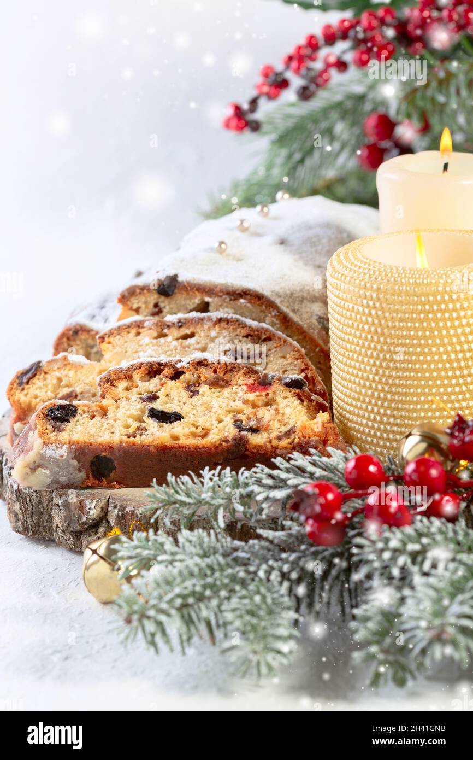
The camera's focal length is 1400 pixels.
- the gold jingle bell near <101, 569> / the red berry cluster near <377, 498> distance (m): 0.113
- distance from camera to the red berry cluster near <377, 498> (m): 0.492
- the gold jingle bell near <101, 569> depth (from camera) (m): 0.533
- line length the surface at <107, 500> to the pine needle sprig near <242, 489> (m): 0.067
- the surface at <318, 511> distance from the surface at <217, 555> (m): 0.041
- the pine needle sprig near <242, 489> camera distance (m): 0.532
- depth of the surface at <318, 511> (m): 0.489
